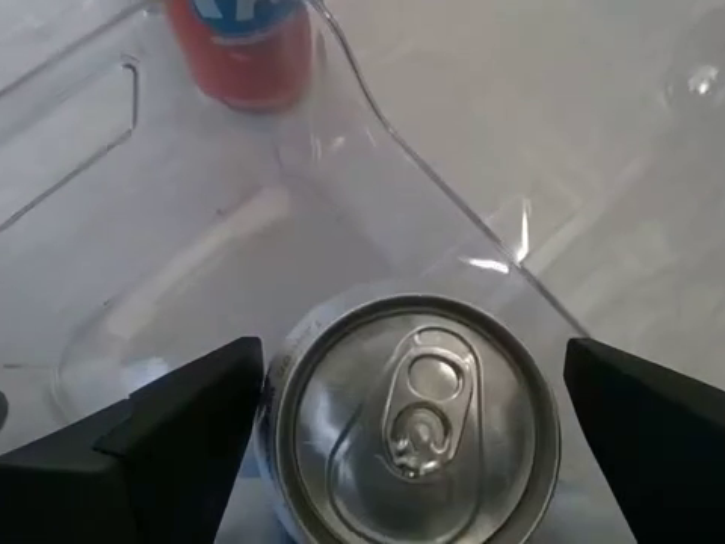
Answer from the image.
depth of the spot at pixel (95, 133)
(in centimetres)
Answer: 23.2 cm
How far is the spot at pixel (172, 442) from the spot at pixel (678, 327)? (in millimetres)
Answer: 246 mm
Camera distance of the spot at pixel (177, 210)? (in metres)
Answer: 0.228 m
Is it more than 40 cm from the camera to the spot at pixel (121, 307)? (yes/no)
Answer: no
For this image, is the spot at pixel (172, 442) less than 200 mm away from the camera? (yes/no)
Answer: yes
